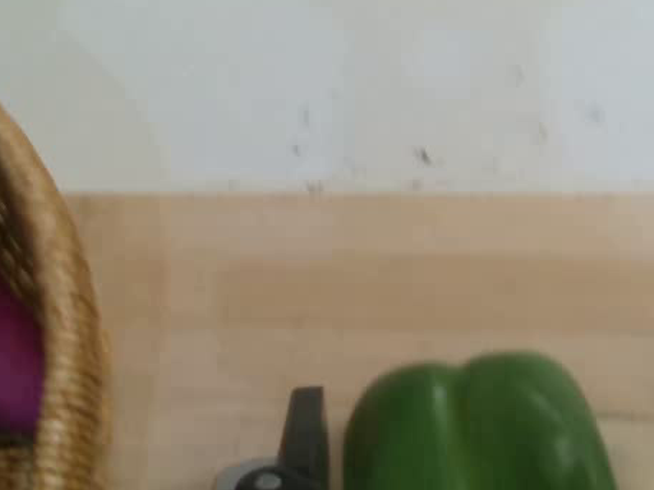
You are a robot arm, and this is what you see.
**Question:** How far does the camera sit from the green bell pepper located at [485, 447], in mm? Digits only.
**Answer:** 190

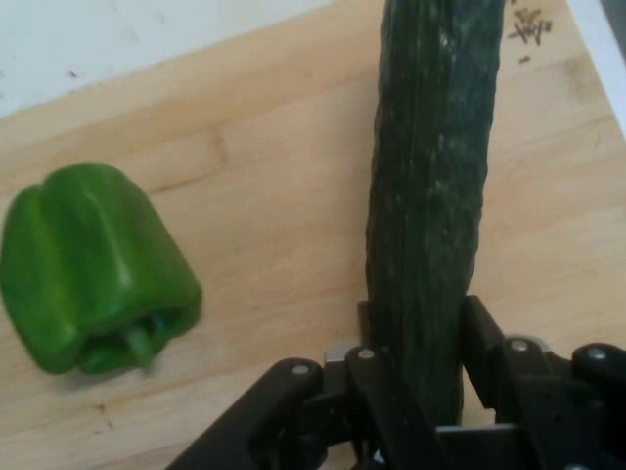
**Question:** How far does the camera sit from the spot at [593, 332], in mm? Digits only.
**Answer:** 248

